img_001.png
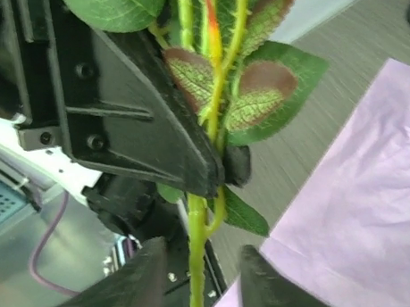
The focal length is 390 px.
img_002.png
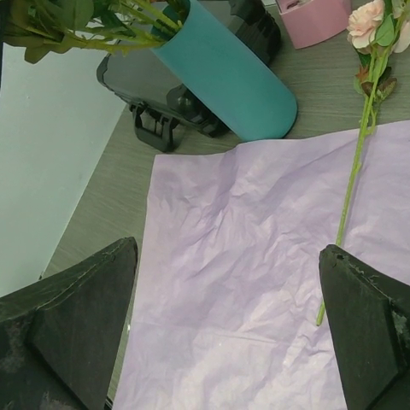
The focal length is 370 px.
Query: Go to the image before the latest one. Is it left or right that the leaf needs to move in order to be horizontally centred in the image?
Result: right
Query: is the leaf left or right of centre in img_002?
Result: right
